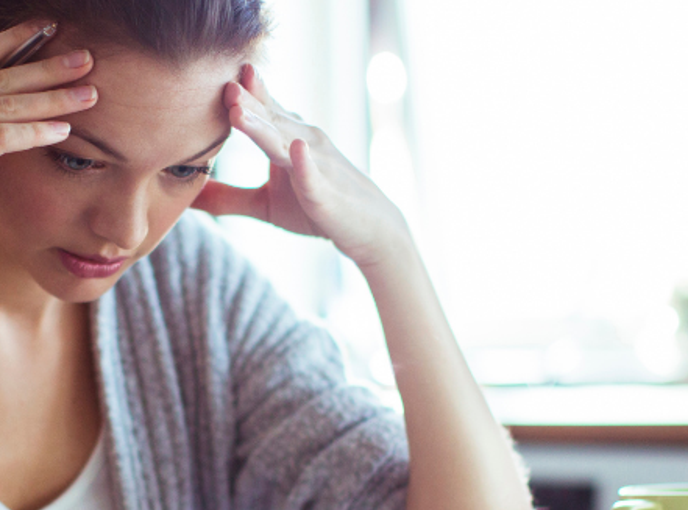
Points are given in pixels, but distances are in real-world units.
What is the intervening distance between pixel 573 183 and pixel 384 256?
212 cm

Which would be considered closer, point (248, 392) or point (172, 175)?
point (172, 175)

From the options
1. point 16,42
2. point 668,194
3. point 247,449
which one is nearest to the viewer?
point 16,42

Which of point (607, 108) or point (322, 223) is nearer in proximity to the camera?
point (322, 223)

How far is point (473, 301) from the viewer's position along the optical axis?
343cm

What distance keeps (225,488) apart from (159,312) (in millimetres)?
175

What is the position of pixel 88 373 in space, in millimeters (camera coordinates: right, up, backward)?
(-235, -109, -1373)

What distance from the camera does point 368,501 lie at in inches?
48.4

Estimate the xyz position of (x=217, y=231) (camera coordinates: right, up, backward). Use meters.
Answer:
(-0.13, 0.02, -1.51)

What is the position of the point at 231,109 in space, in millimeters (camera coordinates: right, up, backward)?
(-83, 106, -1121)

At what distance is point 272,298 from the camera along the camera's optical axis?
1.45 meters

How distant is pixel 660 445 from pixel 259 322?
3.17 ft

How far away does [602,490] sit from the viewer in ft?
7.47

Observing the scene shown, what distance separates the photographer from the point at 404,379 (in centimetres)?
120

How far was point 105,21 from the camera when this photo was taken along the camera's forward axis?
1.08 metres

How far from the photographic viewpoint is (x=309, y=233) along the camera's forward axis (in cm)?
130

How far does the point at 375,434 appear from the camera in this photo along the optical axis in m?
1.25

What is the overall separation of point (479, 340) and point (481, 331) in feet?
0.08

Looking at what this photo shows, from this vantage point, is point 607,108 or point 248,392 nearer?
point 248,392

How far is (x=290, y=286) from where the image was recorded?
11.6ft

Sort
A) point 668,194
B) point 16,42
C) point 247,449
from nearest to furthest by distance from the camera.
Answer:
point 16,42, point 247,449, point 668,194

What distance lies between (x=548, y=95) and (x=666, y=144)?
0.32 metres

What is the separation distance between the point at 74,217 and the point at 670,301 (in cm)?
201
